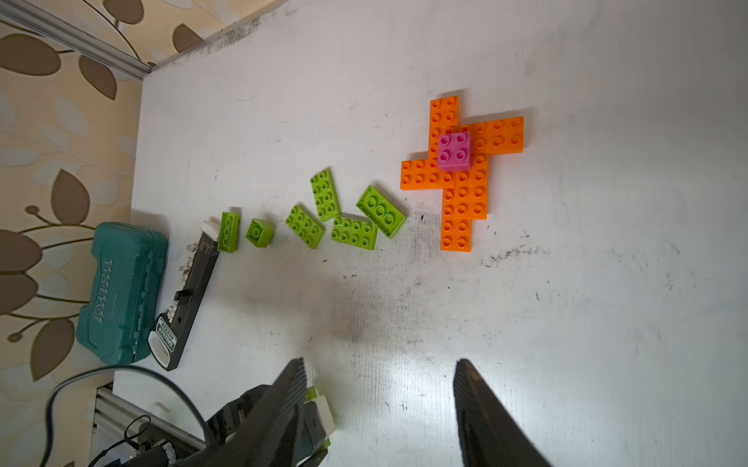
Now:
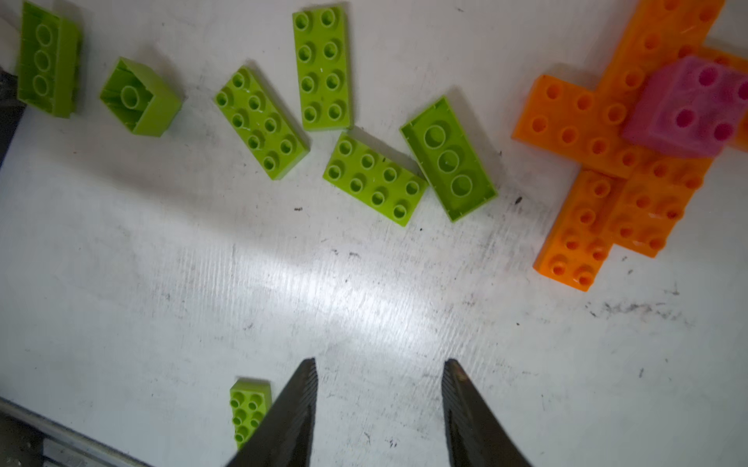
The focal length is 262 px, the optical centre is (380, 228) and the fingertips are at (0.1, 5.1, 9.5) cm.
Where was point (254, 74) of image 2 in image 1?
[299, 206]
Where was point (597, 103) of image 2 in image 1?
[424, 163]
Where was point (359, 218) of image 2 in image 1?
[352, 255]
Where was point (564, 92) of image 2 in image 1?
[409, 164]
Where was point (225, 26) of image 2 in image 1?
[288, 192]
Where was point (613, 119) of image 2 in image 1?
[432, 166]
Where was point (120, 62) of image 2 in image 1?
[252, 220]
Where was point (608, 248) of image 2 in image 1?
[467, 223]
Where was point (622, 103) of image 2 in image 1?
[433, 158]
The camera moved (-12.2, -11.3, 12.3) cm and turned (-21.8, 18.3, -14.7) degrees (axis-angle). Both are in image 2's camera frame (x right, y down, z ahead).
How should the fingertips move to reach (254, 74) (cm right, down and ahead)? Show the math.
Match in image 1: (299, 206)
Lens distortion: small
With the camera's turn undone = (299, 206) rotated by (21.8, -18.3, 14.7) degrees = (199, 40)
Parallax in x = 199 - 254 = -55 px
Pixels from centre = 199 - 380 = -181 px
Depth = (focal length * move right - pixels from centre * move ahead) / parallax = (262 * (-12.2) - (-181) * 12.3) / (-55) = (-3196.4 - (-2226.3)) / (-55) = -970.1 / (-55) = 17.6 cm
Right of the camera ≈ -8.5 cm
Down from the camera ≈ -9.6 cm
Offset = (right, down, depth) - fingertips = (-8.5, -9.6, 17.6) - (0.1, 5.1, 9.5) = (-8.6, -14.7, 8.1) cm
Is that point where the fingertips would close? no
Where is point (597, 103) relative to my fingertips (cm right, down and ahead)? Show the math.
Match in image 1: (424, 163)
Lens distortion: small
With the camera's turn undone = (424, 163) rotated by (21.8, -18.3, 14.7) degrees = (372, 47)
Parallax in x = 372 - 597 = -225 px
Pixels from centre = 372 - 380 = -8 px
Depth = (focal length * move right - pixels from centre * move ahead) / parallax = (262 * (-12.2) - (-8) * 12.3) / (-225) = (-3196.4 - (-98.4)) / (-225) = -3098 / (-225) = 13.8 cm
Right of the camera ≈ 11.4 cm
Down from the camera ≈ -6.2 cm
Offset = (right, down, depth) - fingertips = (11.4, -6.2, 13.8) - (0.1, 5.1, 9.5) = (11.3, -11.3, 4.3) cm
Is that point where the fingertips would close? no
